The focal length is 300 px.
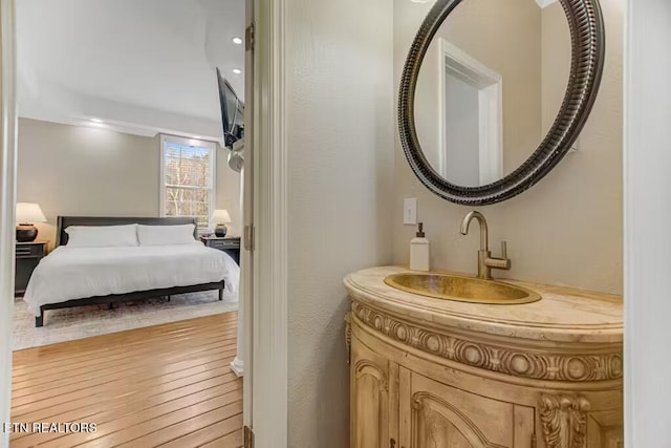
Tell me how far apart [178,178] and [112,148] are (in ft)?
3.64

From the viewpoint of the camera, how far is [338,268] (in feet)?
4.32

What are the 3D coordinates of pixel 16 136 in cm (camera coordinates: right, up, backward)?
(-92, 25, -87)

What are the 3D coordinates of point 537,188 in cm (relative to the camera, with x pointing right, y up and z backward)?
(71, 13, -107)

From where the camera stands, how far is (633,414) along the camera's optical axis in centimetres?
45

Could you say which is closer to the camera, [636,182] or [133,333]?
[636,182]

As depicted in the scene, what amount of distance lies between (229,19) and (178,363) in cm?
288

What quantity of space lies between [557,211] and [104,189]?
624 centimetres

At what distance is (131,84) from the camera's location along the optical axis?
13.3 feet

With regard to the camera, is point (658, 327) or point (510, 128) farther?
point (510, 128)

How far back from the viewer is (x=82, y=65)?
3.54 meters

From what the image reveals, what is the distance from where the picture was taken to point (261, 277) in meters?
1.19

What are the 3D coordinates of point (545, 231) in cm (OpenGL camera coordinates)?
(73, -3, -105)

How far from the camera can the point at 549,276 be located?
104cm

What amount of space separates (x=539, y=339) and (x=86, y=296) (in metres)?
4.12

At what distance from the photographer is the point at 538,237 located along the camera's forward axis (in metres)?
1.07

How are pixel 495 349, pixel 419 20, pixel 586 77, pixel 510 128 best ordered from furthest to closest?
pixel 419 20
pixel 510 128
pixel 586 77
pixel 495 349

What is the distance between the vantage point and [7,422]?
0.89m

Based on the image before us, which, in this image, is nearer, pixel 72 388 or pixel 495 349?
pixel 495 349

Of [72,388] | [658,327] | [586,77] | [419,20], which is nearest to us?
[658,327]

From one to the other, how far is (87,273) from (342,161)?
11.3 feet

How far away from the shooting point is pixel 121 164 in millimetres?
5270

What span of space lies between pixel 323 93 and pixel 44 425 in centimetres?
230
